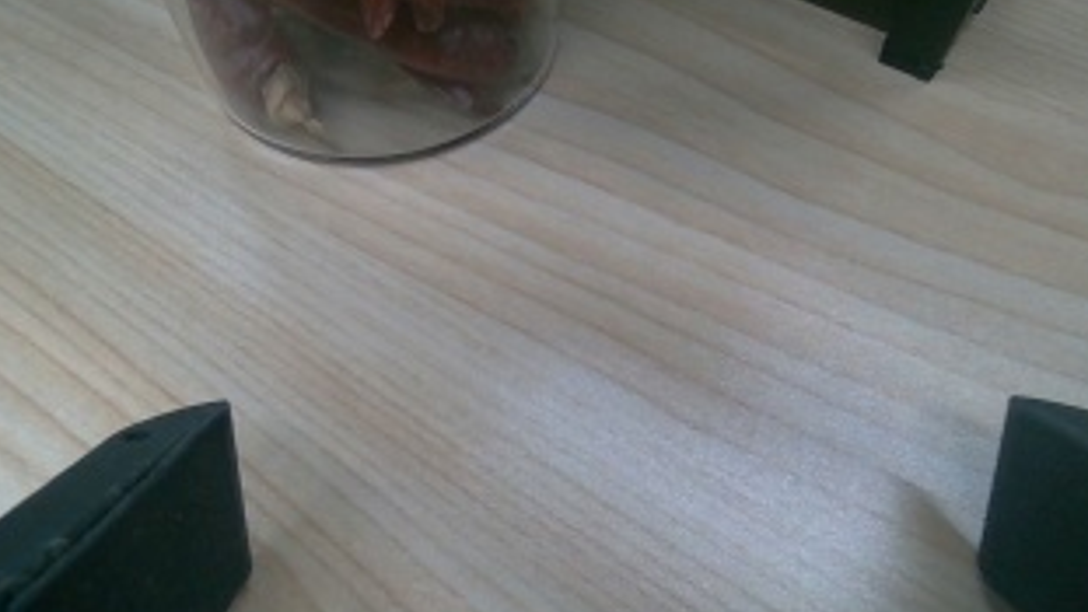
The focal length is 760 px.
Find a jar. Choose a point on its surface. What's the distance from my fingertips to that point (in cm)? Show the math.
Where the fingertips would meet: at (597, 414), depth ~ 11.2 cm
Jar: at (376, 50), depth ~ 10.9 cm
Ahead = object depth - fingertip depth = 10.9 - 11.2 = -0.3 cm
Right of the fingertips ~ -3.2 cm
Down from the fingertips ~ -5.3 cm
Straight-line distance = sqrt(ahead**2 + right**2 + down**2) = sqrt((-0.3)**2 + (-3.2)**2 + (-5.3)**2) = 6.2 cm
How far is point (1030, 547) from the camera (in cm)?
7.6
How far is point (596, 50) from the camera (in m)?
0.138
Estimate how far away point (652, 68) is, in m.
0.136
